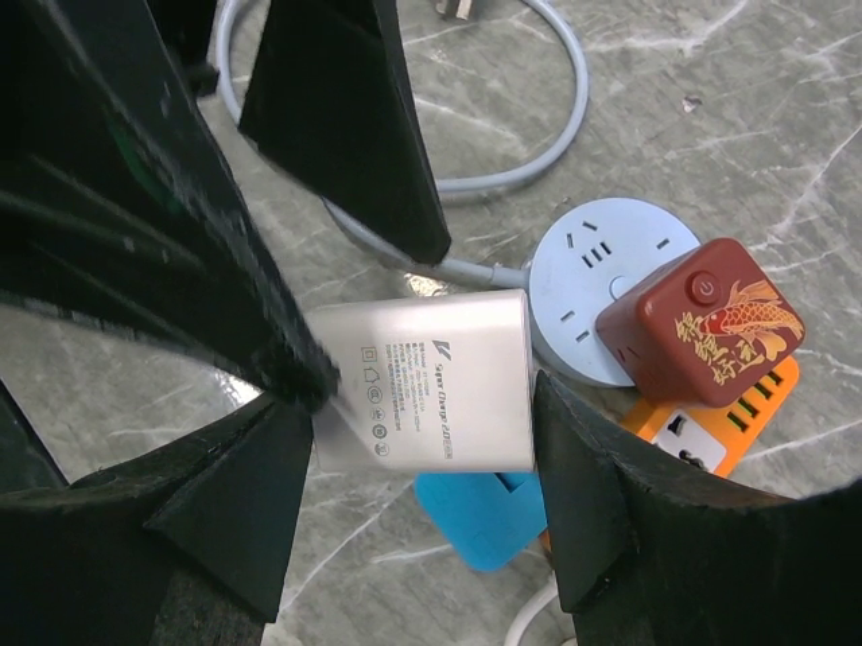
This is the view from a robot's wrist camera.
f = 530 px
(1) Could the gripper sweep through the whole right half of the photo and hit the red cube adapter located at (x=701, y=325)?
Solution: Yes.
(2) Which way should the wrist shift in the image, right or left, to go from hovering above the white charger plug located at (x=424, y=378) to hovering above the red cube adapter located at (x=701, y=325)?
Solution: Right.
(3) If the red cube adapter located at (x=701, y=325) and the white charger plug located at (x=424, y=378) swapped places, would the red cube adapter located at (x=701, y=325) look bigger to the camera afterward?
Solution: Yes.
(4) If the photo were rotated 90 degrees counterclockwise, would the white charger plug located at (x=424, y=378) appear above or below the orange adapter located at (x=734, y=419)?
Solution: Below.
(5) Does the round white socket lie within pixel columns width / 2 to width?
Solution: Yes.
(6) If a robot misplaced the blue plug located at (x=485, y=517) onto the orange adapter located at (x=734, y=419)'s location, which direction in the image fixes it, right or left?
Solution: Left.
